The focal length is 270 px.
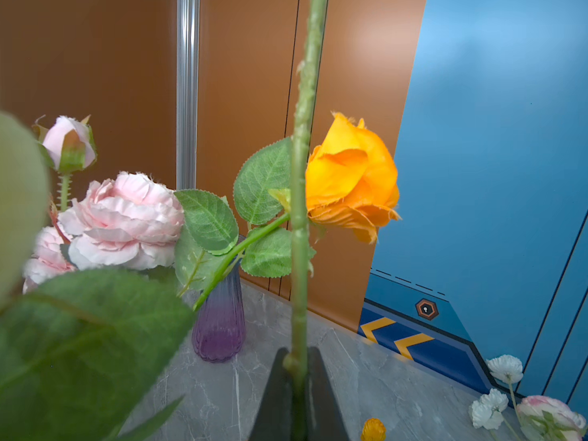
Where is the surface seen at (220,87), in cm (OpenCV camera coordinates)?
(-21.0, -35.5, 75.7)

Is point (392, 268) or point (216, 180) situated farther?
point (216, 180)

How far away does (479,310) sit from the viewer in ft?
1.809

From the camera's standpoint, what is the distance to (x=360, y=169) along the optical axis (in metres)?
0.140

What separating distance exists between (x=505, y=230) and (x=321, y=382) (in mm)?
574

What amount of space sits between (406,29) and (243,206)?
1.739 feet

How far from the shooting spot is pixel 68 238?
0.602 ft

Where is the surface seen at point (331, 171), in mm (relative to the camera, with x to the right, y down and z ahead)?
(21, -26, 149)

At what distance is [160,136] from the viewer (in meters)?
0.781

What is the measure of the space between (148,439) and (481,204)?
2.178ft

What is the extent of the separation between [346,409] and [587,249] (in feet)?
1.584

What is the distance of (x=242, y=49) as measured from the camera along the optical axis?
2.274 feet

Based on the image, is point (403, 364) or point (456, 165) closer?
point (456, 165)

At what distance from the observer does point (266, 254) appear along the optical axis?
0.179 metres

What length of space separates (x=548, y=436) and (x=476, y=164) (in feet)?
1.397

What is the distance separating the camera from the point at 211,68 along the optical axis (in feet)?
2.489

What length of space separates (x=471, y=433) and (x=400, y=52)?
66.4 centimetres

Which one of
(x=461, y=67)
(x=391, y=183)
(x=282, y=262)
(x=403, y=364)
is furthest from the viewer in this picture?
(x=403, y=364)

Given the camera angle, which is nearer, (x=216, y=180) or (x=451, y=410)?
(x=451, y=410)

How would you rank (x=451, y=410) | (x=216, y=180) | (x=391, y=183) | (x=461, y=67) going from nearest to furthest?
1. (x=391, y=183)
2. (x=461, y=67)
3. (x=451, y=410)
4. (x=216, y=180)

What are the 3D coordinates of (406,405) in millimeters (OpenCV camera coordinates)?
(206, 317, 509)

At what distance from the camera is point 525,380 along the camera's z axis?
1.764 feet

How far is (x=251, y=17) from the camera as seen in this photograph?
0.659m
